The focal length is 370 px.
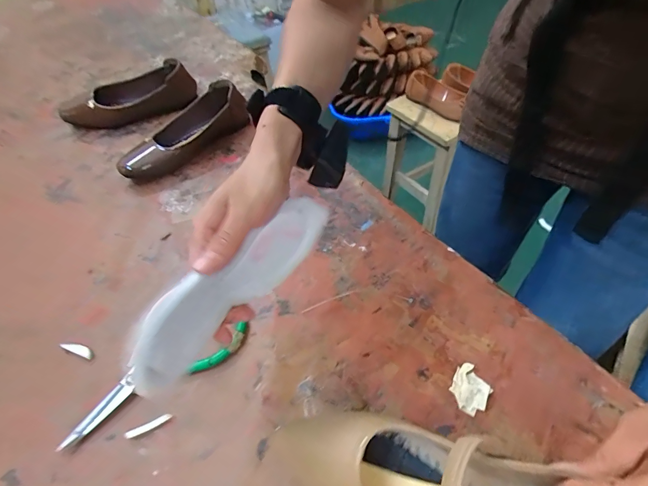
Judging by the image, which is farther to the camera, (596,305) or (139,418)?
(596,305)

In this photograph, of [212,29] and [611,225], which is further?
[212,29]

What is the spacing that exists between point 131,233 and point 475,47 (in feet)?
8.010

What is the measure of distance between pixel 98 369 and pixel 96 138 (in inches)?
17.39

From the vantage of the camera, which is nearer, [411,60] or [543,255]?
[543,255]

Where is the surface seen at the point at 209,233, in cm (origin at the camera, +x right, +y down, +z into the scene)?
(-7.7, -0.6, 24.7)

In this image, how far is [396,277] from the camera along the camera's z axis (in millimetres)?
427

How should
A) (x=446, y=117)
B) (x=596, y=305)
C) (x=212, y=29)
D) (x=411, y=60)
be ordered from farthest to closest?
(x=411, y=60)
(x=446, y=117)
(x=212, y=29)
(x=596, y=305)

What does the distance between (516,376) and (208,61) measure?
2.580 feet

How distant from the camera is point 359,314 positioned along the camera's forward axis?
1.304 feet

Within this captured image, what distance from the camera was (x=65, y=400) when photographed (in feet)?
1.171

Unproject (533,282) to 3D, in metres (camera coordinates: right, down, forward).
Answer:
(0.336, 0.063, 0.588)

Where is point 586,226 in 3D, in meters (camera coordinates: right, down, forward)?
(0.328, -0.021, 0.459)

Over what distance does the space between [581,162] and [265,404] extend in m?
0.437

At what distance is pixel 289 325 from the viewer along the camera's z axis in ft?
1.298

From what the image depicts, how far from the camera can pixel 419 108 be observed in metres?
0.978

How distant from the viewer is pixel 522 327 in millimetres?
373

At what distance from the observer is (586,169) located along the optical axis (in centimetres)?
42.5

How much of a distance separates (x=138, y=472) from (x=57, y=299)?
216mm

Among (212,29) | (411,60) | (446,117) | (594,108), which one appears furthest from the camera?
(411,60)

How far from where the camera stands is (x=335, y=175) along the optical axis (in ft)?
1.110

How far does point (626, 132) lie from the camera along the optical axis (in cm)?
37.3

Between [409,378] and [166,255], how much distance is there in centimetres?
32.7
